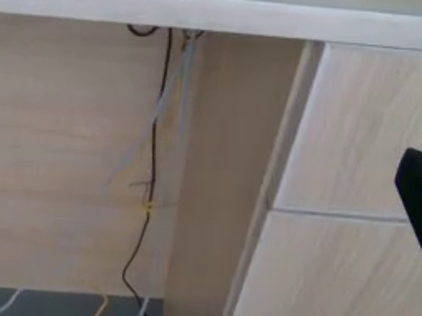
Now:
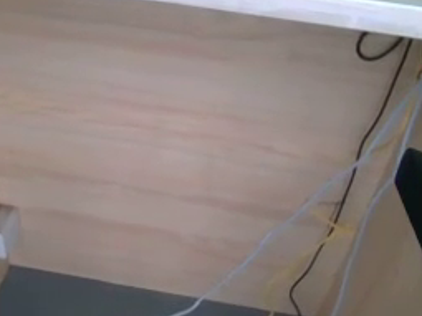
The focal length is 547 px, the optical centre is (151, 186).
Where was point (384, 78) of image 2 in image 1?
[160, 52]
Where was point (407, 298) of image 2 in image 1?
[187, 274]
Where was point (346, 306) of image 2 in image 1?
[168, 286]
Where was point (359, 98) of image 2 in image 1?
[142, 77]
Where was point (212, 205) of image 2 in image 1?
[30, 196]
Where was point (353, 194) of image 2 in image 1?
[160, 174]
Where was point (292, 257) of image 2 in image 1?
[121, 242]
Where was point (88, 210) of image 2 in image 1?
out of view
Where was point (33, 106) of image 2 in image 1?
out of view
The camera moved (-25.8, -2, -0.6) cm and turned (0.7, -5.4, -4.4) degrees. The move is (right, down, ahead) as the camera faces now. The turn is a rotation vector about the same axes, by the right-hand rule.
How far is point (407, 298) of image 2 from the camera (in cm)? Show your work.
Match in image 1: (187, 274)
Lens distortion: small
Without the rotation = (187, 274) rotated by (-0.7, 5.4, 4.4) degrees = (232, 286)
Parallax in x = 232 − 407 = -175 px
Pixels from centre = 232 − 151 = 81 px
Depth = (focal length × move right − pixels from centre × move ahead) ÷ parallax = (547 × (-25.8) − 81 × (-0.6)) ÷ (-175) = (-14112.6 − (-48.6)) ÷ (-175) = -14064 ÷ (-175) = 80.4 cm
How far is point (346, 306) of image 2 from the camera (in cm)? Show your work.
Match in image 1: (168, 286)
Lens distortion: small
Without the rotation = (168, 286) rotated by (-0.7, 5.4, 4.4) degrees = (212, 297)
Parallax in x = 212 − 346 = -134 px
Pixels from centre = 212 − 151 = 61 px
Depth = (focal length × move right − pixels from centre × move ahead) ÷ parallax = (547 × (-25.8) − 61 × (-0.6)) ÷ (-134) = (-14112.6 − (-36.6)) ÷ (-134) = -14076 ÷ (-134) = 105.0 cm
